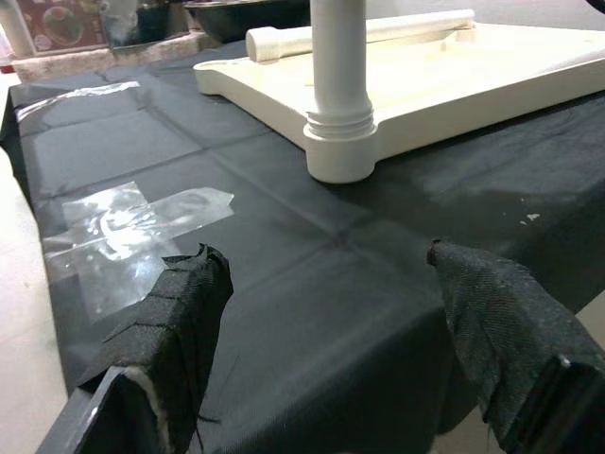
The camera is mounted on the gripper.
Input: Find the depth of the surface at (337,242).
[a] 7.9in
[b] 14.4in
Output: a
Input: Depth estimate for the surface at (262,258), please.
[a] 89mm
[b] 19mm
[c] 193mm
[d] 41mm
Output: c
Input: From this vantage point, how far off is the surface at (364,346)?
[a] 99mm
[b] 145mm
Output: b
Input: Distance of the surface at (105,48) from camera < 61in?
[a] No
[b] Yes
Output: b
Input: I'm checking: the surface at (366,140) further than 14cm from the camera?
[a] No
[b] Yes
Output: b
